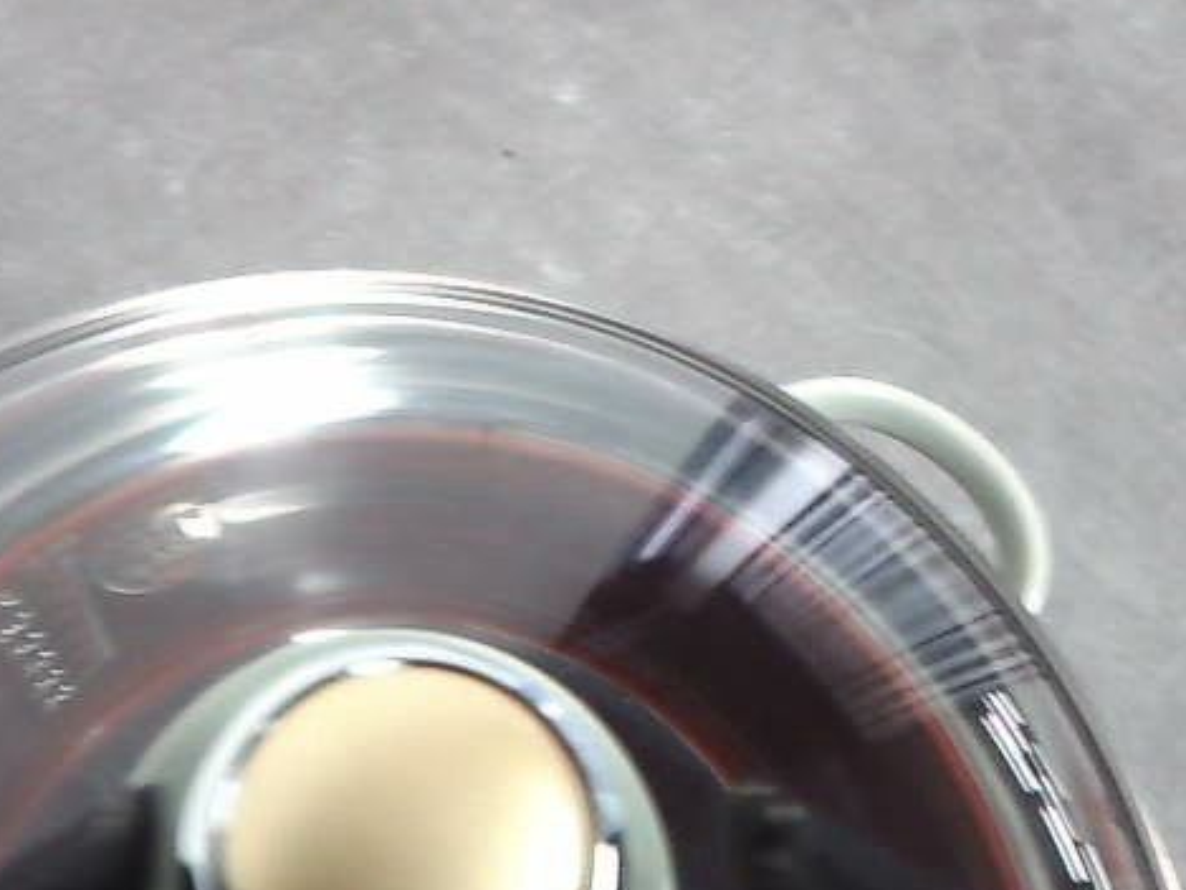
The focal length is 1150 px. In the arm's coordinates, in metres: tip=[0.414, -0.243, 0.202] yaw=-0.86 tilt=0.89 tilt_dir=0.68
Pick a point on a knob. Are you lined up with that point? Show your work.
Knob: pixel (410, 850)
Spot straight below the gripper: (445, 817)
Error right in the image ≈ -0.004 m
Error up in the image ≈ -0.007 m
Image right, in the arm's axes = (cos(yaw), sin(yaw)) = (cos(-0.86), sin(-0.86)) = (0.652, -0.758)
Image up, in the arm's axes = (-sin(yaw), cos(yaw)) = (0.758, 0.652)
Move = error right × image right + error up × image up = -0.004 × (0.652, -0.758) + (-0.007) × (0.758, 0.652) = (-0.008, -0.002) m
Goal = tip + move = (0.414, -0.243) + (-0.008, -0.002) = (0.406, -0.245) m
Distance to move = √((-0.008)² + (-0.002)²) = 0.008 m
Lined up (within 0.02 m)? 0.008 < 0.02, so yes
